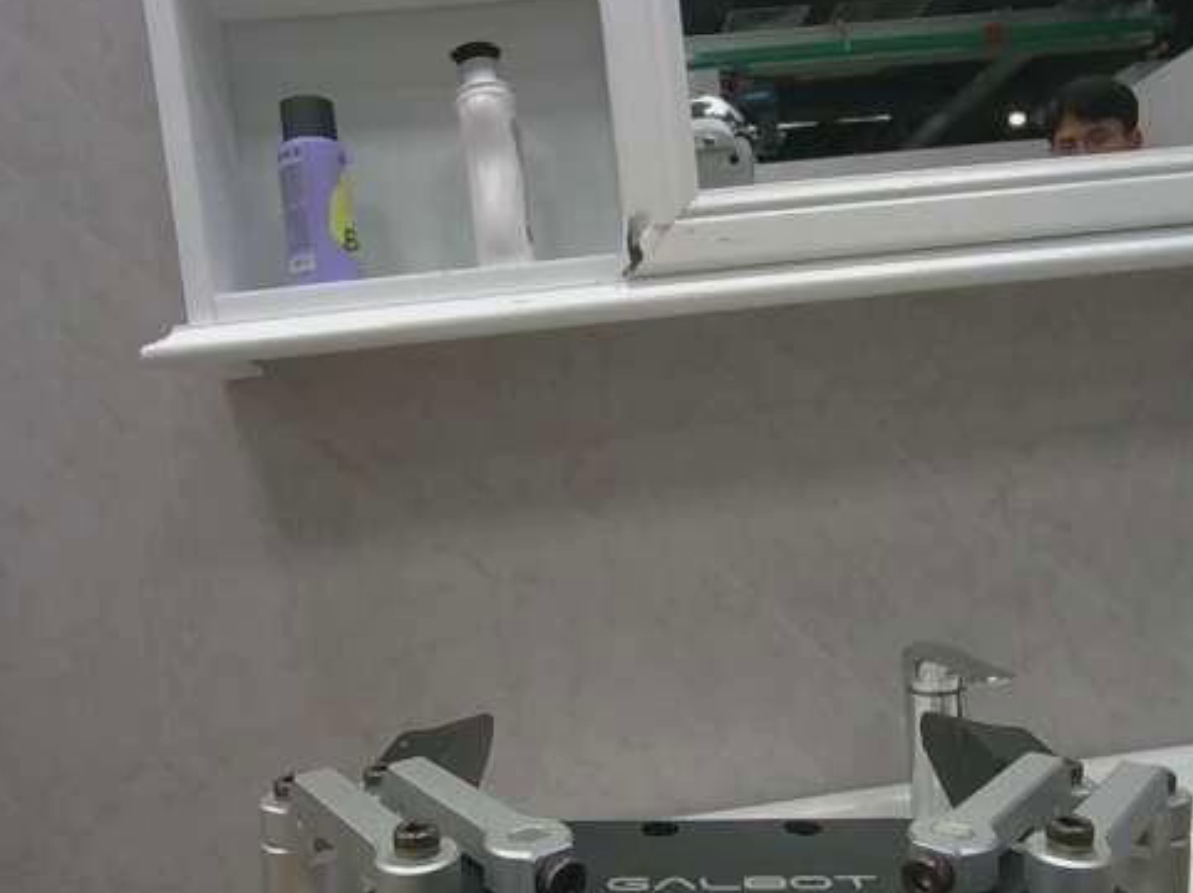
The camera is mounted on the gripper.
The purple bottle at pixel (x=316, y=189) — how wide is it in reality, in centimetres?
4.2 cm
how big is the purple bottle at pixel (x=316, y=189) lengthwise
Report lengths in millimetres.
118 mm
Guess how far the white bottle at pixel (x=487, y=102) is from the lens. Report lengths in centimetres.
61.7 cm
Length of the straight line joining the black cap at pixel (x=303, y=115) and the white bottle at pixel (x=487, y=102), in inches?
4.5 in
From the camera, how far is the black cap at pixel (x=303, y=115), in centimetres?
60.7 cm
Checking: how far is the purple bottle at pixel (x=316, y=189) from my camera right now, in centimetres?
60.8 cm
